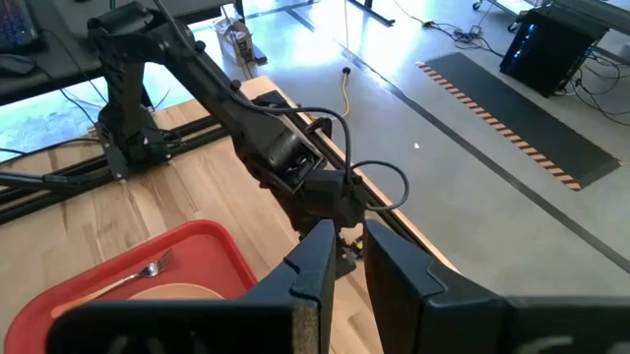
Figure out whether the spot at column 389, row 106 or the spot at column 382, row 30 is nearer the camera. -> the spot at column 389, row 106
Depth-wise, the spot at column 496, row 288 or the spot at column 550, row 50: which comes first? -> the spot at column 496, row 288
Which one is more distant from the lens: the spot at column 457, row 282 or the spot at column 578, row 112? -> the spot at column 578, row 112
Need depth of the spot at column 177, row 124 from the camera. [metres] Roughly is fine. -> 0.8 m
